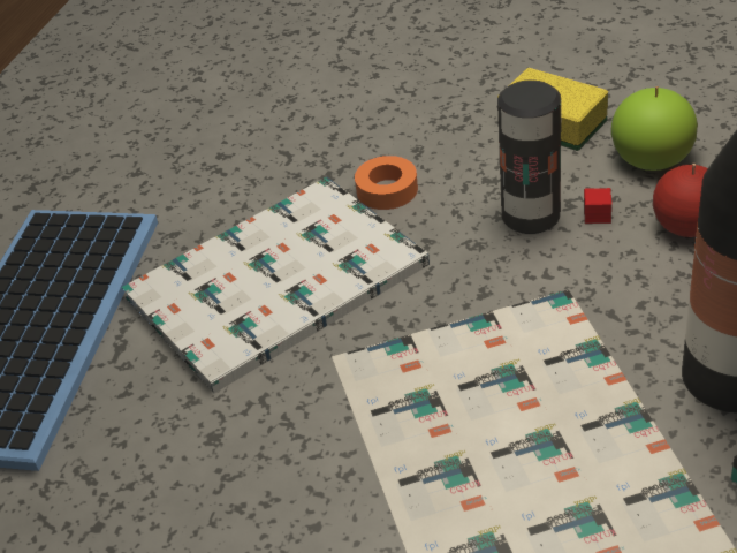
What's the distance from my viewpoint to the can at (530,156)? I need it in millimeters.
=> 995
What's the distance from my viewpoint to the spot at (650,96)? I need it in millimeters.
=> 1073
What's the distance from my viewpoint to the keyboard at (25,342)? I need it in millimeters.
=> 996
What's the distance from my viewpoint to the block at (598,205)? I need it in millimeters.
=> 1044
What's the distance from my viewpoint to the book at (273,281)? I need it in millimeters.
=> 1027
